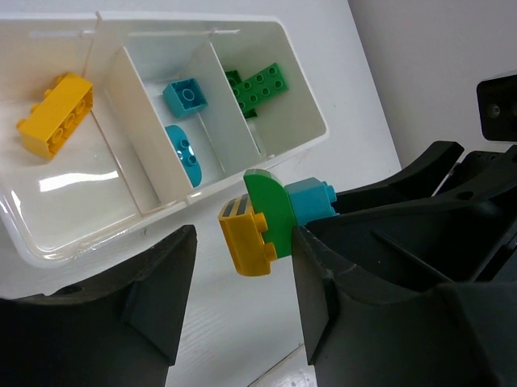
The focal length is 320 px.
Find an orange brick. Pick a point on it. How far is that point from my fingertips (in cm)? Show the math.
Where the fingertips would meet: pixel (248, 232), depth ≈ 14.9 cm
Orange brick: pixel (54, 113), depth ≈ 23.0 cm
Forward = object depth - fingertip depth = 23.0 - 14.9 = 8.1 cm
Right of the fingertips ≈ -14.6 cm
Down from the fingertips ≈ -7.9 cm
Straight-line distance = √(forward² + right² + down²) = √(8.1² + (-14.6)² + (-7.9)²) = 18.5 cm
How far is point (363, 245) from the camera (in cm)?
16.2
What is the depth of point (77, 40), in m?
0.217
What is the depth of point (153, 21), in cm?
23.6
